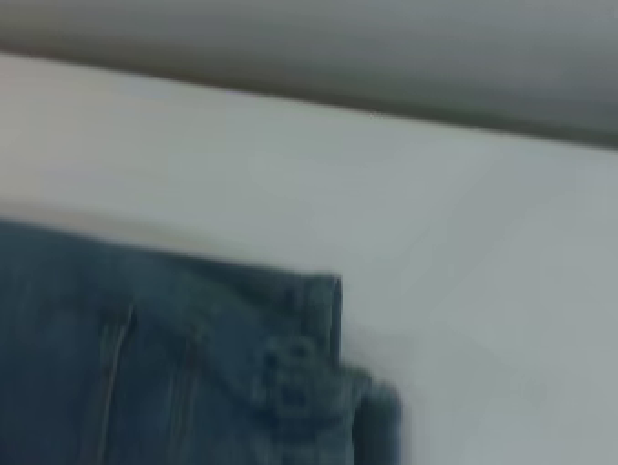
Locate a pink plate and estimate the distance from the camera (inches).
The camera can't see the pink plate from here.
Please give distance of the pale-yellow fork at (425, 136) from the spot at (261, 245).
No pale-yellow fork in view, so I can't say.
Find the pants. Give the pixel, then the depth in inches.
(97, 434), 22.5 inches
